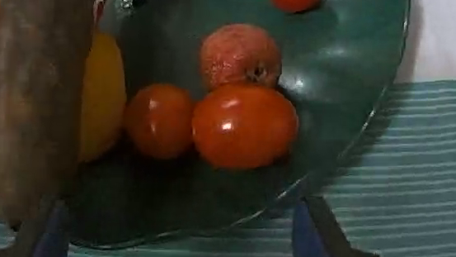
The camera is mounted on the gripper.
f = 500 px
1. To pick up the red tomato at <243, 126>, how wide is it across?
36 millimeters
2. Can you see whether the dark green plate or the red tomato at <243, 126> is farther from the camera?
the dark green plate
